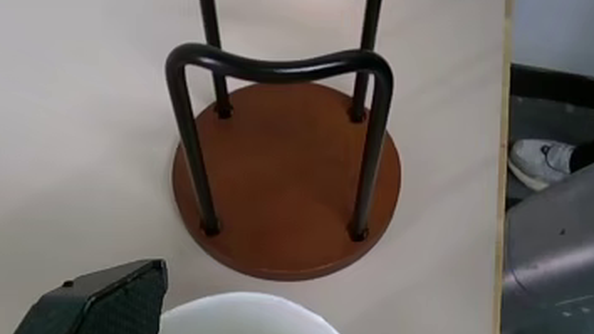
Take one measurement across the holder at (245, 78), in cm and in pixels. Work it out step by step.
True size ≈ 6.9 cm
Edge pixels: (168, 83), (389, 71)
Size in the image = √((389 - 168)² + (83 - 71)²) = 221 px
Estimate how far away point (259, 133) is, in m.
0.316
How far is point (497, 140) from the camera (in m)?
0.328
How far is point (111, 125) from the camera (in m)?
0.327
